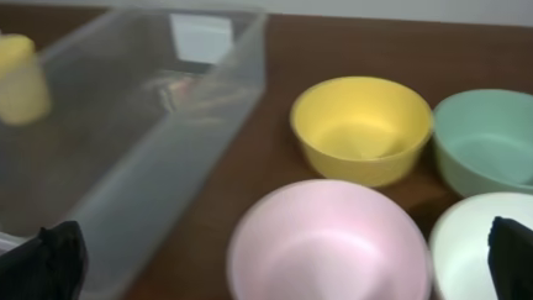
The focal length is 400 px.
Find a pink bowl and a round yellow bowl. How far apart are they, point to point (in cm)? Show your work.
Pink bowl: at (330, 258), depth ≈ 28.8 cm
Round yellow bowl: at (360, 116), depth ≈ 41.0 cm
Difference across the image ≈ 10.7 cm
Depth difference = 41.0 - 28.8 = 12.2 cm
Straight-line distance = √(difference across the image² + depth difference²) = √(10.7² + 12.2²) = 16.2 cm
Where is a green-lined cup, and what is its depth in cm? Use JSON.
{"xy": [517, 146], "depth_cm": 36.5}
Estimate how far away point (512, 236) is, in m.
0.085
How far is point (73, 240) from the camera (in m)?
0.090
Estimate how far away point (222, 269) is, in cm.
29.1
